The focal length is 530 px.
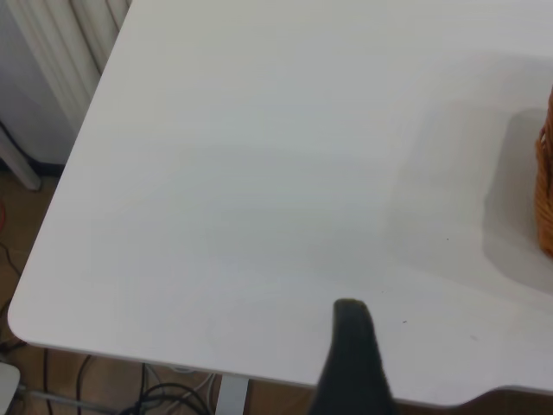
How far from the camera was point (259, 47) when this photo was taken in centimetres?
68.3

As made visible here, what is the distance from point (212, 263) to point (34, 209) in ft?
4.280

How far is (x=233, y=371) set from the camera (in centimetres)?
45.9

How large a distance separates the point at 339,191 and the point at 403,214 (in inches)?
2.81

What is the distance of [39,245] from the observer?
0.531 meters

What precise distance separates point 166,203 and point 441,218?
284 millimetres

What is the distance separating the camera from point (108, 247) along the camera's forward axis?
0.528 meters

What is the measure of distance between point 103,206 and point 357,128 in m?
0.293

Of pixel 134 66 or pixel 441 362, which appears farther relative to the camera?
pixel 134 66

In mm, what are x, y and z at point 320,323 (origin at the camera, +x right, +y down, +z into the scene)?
(35, 100, 481)

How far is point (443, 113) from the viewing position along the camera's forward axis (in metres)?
0.623

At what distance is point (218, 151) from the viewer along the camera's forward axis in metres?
0.593

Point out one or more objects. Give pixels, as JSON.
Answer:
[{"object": "brown basket", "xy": [544, 191]}]

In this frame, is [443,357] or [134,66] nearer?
[443,357]

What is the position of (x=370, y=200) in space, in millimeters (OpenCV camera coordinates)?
(92, -14, 555)

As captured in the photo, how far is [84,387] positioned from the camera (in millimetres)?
1295

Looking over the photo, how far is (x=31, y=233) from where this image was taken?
1577 millimetres
